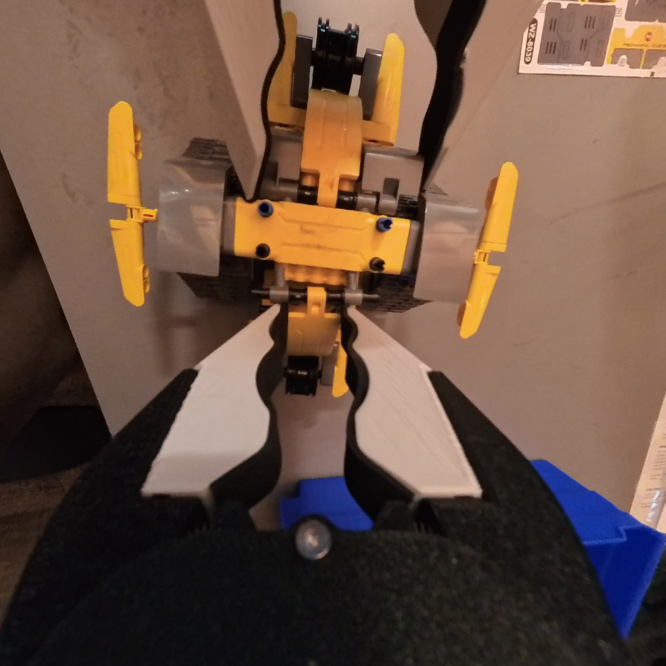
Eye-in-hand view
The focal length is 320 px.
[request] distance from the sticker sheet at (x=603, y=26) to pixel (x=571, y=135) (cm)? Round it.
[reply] 7
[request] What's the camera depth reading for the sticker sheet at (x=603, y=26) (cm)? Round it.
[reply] 24
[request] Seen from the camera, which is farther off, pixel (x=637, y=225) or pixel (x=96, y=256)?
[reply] pixel (x=637, y=225)
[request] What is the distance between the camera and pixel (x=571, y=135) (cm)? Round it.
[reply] 26
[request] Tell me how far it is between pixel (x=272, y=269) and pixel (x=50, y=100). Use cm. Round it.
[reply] 20
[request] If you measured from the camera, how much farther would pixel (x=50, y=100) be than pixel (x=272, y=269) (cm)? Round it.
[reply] 4
